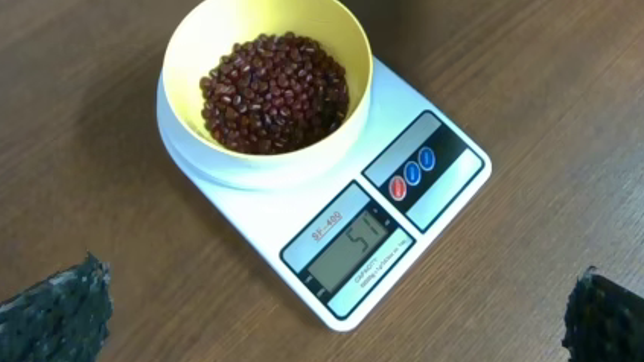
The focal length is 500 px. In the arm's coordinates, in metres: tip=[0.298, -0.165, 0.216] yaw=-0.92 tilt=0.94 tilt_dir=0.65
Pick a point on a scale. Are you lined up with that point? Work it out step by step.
Scale: pixel (343, 228)
Going straight down, the gripper lands at: (345, 352)
Error right in the image ≈ -0.002 m
Error up in the image ≈ 0.070 m
Image right, in the arm's axes = (cos(yaw), sin(yaw)) = (cos(-0.92), sin(-0.92)) = (0.606, -0.796)
Image up, in the arm's axes = (-sin(yaw), cos(yaw)) = (0.796, 0.606)
Move = error right * image right + error up * image up = -0.002 * (0.606, -0.796) + 0.070 * (0.796, 0.606) = (0.055, 0.044) m
Target = tip + move = (0.298, -0.165) + (0.055, 0.044) = (0.353, -0.121) m
Distance to move = sqrt(0.055^2 + 0.044^2) = 0.070 m
Lined up (within 0.02 m)? 0.070 >= 0.02, so no
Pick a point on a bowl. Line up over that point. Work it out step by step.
Bowl: pixel (259, 8)
Going straight down, the gripper lands at: (345, 352)
Error right in the image ≈ -0.057 m
Error up in the image ≈ 0.199 m
Image right, in the arm's axes = (cos(yaw), sin(yaw)) = (cos(-0.92), sin(-0.92)) = (0.606, -0.796)
Image up, in the arm's axes = (-sin(yaw), cos(yaw)) = (0.796, 0.606)
Move = error right * image right + error up * image up = -0.057 * (0.606, -0.796) + 0.199 * (0.796, 0.606) = (0.124, 0.166) m
Target = tip + move = (0.298, -0.165) + (0.124, 0.166) = (0.422, 0.001) m
Distance to move = sqrt(0.124^2 + 0.166^2) = 0.207 m
Lined up before moving (within 0.02 m)? 0.207 >= 0.02, so no
